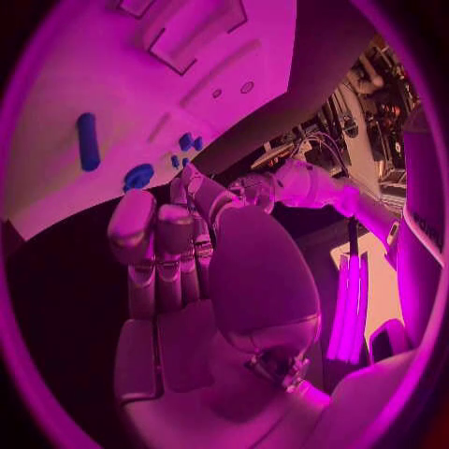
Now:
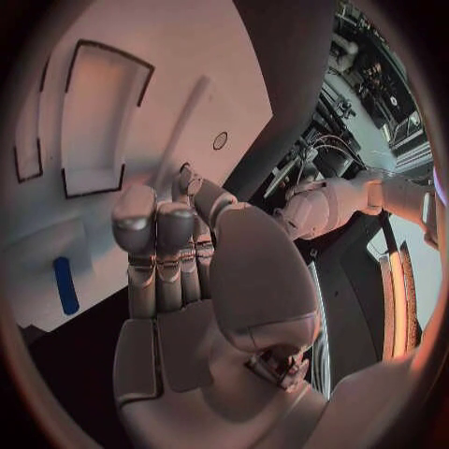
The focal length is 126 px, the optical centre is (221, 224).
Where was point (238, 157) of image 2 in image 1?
[250, 110]
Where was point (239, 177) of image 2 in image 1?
[243, 130]
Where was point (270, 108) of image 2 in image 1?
[288, 83]
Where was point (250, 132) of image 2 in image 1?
[266, 95]
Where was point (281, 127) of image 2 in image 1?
[289, 106]
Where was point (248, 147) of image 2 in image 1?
[260, 106]
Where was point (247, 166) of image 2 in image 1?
[252, 124]
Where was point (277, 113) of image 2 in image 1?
[290, 92]
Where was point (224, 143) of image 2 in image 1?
[248, 92]
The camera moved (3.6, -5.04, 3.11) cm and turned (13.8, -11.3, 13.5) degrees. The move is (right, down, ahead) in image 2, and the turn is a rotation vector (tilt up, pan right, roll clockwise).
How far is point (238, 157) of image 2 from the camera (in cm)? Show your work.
Match in image 1: (250, 110)
Lens distortion: too large to triangulate
Depth by eye ≈ 21.5 cm
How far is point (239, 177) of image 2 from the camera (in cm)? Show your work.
Match in image 1: (243, 130)
Lens distortion: too large to triangulate
Depth by eye ≈ 30.4 cm
